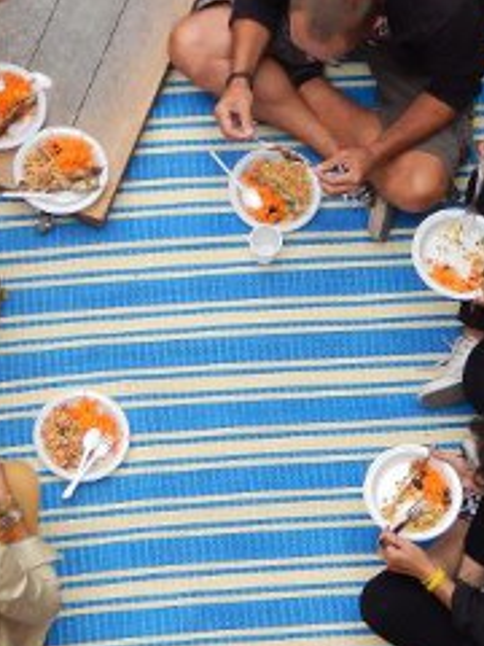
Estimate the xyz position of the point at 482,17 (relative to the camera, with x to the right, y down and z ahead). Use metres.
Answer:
(0.72, -0.91, 4.86)

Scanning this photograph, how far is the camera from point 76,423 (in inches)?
201

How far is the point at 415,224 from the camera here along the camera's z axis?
534 centimetres

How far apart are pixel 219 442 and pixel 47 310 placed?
680 millimetres

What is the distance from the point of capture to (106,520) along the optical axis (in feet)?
16.7

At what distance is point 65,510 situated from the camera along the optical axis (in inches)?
200

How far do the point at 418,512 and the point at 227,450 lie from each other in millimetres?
614

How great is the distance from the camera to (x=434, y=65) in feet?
16.3

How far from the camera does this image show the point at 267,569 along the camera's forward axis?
16.7 ft

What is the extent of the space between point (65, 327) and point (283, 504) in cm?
87

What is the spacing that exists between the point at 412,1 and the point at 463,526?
1.57 meters

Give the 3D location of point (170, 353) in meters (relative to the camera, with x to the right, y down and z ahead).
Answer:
(-0.22, 0.10, 5.21)

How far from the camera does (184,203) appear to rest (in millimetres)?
5304

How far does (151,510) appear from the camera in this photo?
5096 mm

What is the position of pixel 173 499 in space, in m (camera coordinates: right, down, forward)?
(-0.21, 0.54, 5.11)

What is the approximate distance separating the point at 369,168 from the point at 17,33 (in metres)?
1.22

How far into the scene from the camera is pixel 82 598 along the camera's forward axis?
5.04 meters

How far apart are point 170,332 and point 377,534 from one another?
2.93 ft
